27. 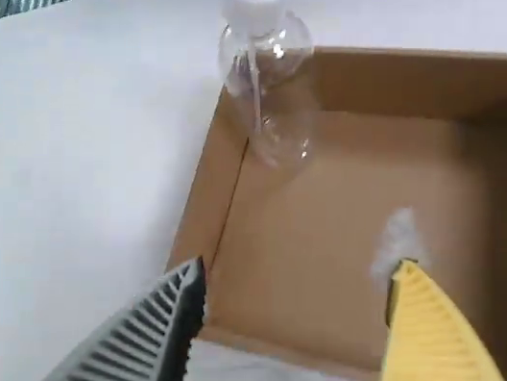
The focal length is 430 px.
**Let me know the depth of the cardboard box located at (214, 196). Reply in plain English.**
I'd say 23.7 cm.

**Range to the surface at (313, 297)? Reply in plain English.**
Somewhere near 22.3 cm.

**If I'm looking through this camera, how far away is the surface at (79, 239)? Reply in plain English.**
I'd estimate 25.8 cm.

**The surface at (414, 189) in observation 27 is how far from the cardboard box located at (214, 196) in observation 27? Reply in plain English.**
That's roughly 10.6 cm.

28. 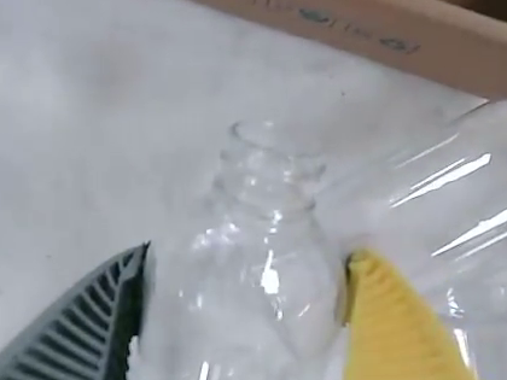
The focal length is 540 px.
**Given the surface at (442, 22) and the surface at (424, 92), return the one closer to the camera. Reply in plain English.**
Pretty sure it's the surface at (442, 22).

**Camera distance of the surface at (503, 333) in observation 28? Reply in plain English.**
Its depth is about 17.7 cm.

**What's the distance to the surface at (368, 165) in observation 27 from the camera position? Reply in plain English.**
I'd estimate 24.4 cm.

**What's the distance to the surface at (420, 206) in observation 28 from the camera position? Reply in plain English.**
It's roughly 17.5 cm from the lens.

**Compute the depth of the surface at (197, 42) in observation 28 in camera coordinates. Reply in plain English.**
Approximately 17.2 cm.

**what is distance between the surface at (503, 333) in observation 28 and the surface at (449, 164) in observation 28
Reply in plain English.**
Straight line: 5.5 cm.

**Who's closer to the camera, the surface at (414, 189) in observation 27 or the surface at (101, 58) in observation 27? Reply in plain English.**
The surface at (414, 189) in observation 27, it seems.

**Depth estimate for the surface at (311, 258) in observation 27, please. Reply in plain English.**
Estimated at 22.9 cm.

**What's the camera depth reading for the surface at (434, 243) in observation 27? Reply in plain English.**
Approximately 22.0 cm.

